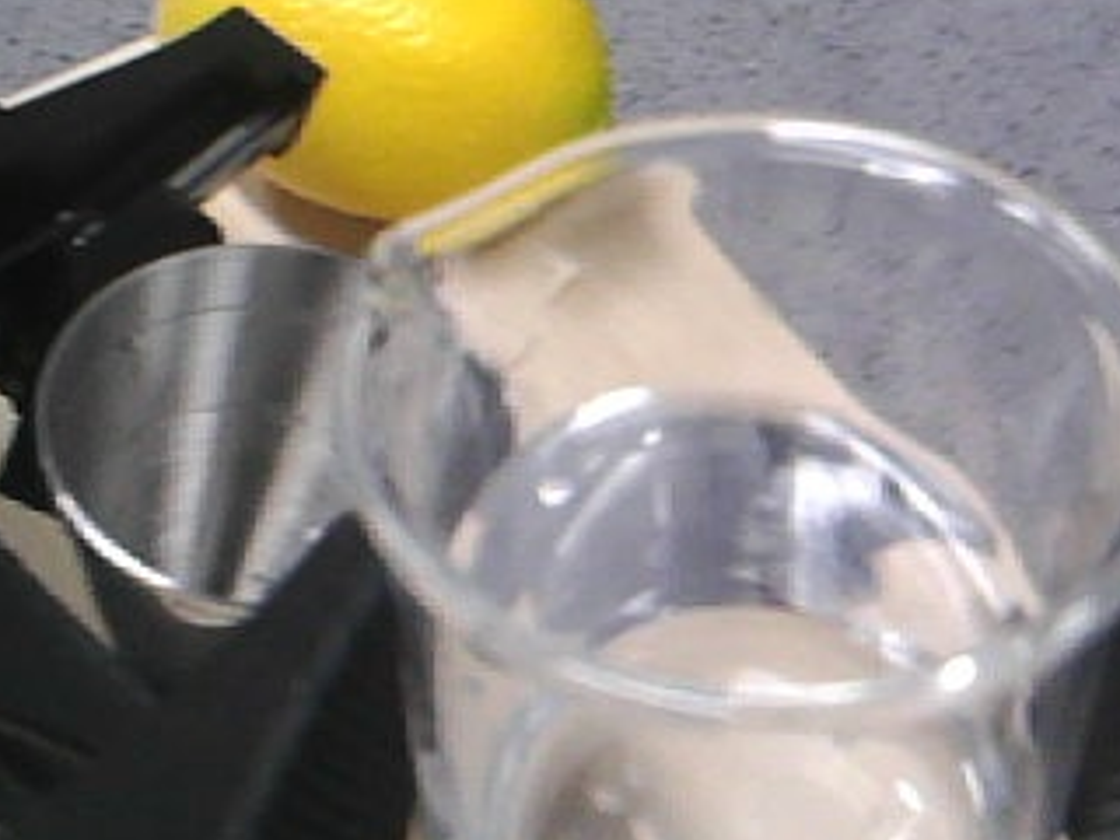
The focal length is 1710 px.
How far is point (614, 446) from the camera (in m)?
0.129
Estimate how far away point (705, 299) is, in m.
0.125
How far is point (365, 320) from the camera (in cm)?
10.6
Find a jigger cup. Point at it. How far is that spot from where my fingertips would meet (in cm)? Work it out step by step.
Where the fingertips would meet: at (773, 631), depth ≈ 11.7 cm
Jigger cup: at (208, 411), depth ≈ 19.0 cm
Forward = object depth - fingertip depth = 19.0 - 11.7 = 7.3 cm
Right of the fingertips ≈ -6.2 cm
Down from the fingertips ≈ -0.5 cm
Straight-line distance = √(forward² + right² + down²) = √(7.3² + (-6.2)² + (-0.5)²) = 9.6 cm
